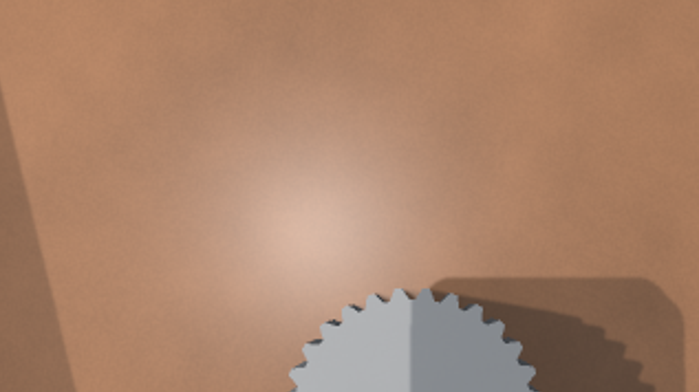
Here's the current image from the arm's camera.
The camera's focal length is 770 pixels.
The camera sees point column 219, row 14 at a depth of 181 millimetres.
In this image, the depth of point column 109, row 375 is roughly 173 millimetres.
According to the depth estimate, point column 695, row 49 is 171 millimetres from the camera.
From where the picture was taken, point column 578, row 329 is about 165 millimetres away.
